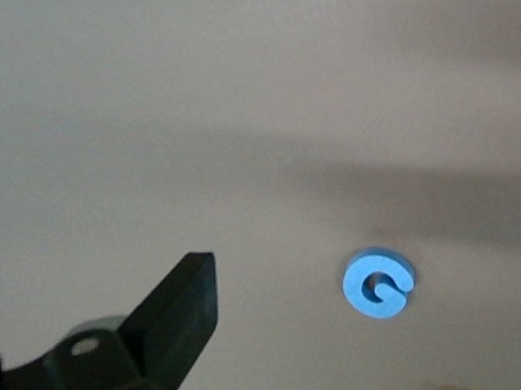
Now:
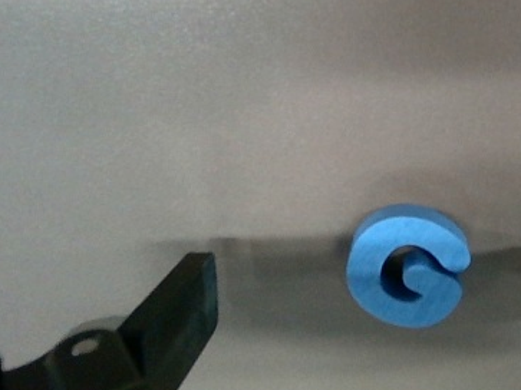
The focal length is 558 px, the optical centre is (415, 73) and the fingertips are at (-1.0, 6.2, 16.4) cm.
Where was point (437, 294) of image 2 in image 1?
[392, 301]
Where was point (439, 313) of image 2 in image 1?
[392, 311]
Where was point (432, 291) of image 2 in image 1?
[390, 299]
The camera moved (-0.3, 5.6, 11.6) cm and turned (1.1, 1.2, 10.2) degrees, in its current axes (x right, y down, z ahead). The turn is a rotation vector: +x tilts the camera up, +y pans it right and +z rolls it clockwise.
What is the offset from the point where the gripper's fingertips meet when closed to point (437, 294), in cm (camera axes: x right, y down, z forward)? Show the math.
Match in image 1: (392, 301)
Lens distortion: small
Corrected for the turn = (392, 301) rotated by (-1.1, -1.2, -10.2) degrees = (422, 315)
Shift in y = 315 - 294 = 21 px
Pixels from centre = 315 - 73 = 242 px
Depth = (focal length × move down - pixels from centre × move ahead) / shift = (558 × 5.6 - 242 × 11.6) / 21 = (3124.8 - 2807.2) / 21 = 317.6 / 21 = 15.1 cm
Right of the camera = (x - centre x) × depth / focal length = (437 - 415) × 15.1 / 558 = 0.6 cm
Down from the camera = (y - centre y) × depth / focal length = (294 - 73) × 15.1 / 558 = 6.0 cm
From the fingertips = (right, down, depth) - fingertips = (0.6, 6.0, 15.1) - (-1.0, 6.2, 16.4) = (1.6, -0.2, -1.3) cm
Between the fingers? yes
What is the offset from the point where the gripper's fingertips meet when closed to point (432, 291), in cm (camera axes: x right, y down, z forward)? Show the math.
Match in image 1: (390, 299)
Lens distortion: small
Corrected for the turn = (390, 299) rotated by (-1.1, -1.2, -10.2) degrees = (420, 314)
Shift in y = 314 - 291 = 23 px
Pixels from centre = 314 - 73 = 241 px
Depth = (focal length × move down - pixels from centre × move ahead) / shift = (558 × 5.6 - 241 × 11.6) / 23 = (3124.8 - 2795.6) / 23 = 329.2 / 23 = 14.3 cm
Right of the camera = (x - centre x) × depth / focal length = (432 - 415) × 14.3 / 558 = 0.4 cm
Down from the camera = (y - centre y) × depth / focal length = (291 - 73) × 14.3 / 558 = 5.6 cm
From the fingertips = (right, down, depth) - fingertips = (0.4, 5.6, 14.3) - (-1.0, 6.2, 16.4) = (1.4, -0.6, -2.1) cm
Between the fingers? yes
